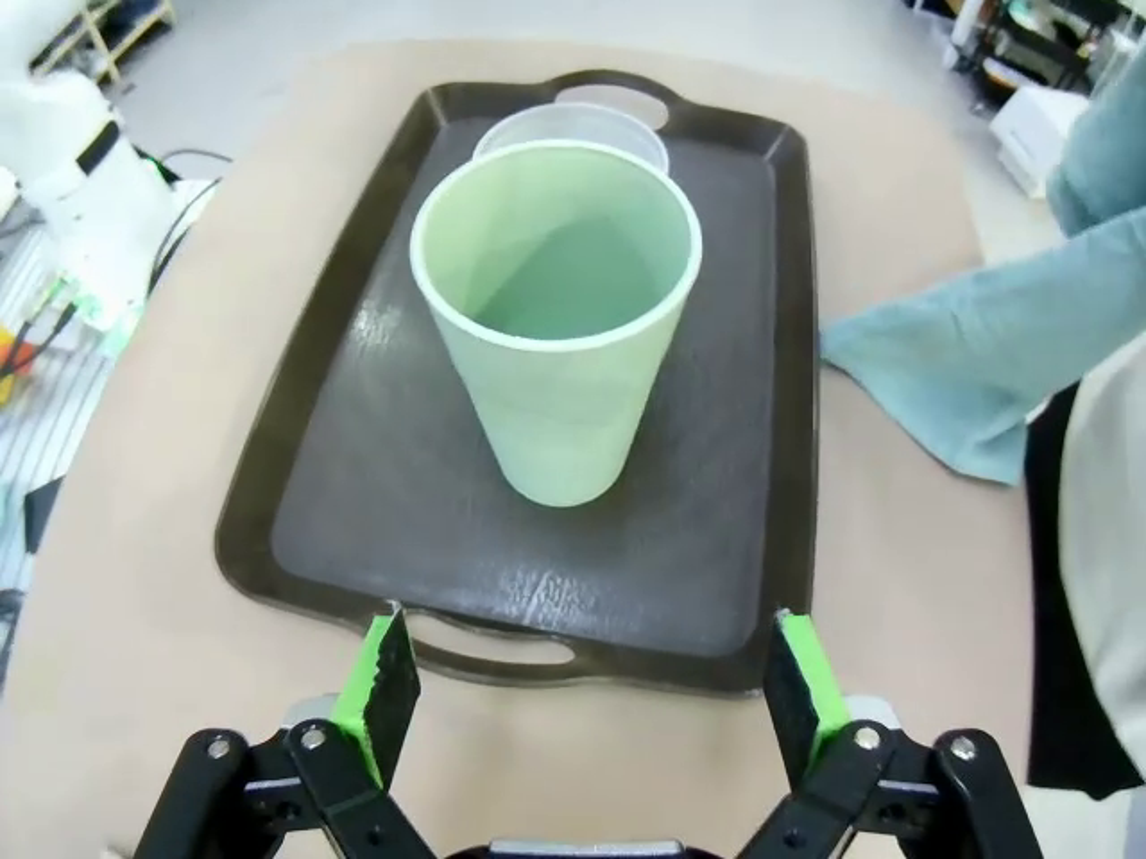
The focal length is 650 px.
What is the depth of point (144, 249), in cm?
51.8
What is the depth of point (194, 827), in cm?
6.6
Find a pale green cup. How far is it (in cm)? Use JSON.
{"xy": [555, 249], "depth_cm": 23.6}
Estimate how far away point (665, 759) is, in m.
0.27
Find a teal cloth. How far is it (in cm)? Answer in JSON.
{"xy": [957, 358], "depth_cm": 30.1}
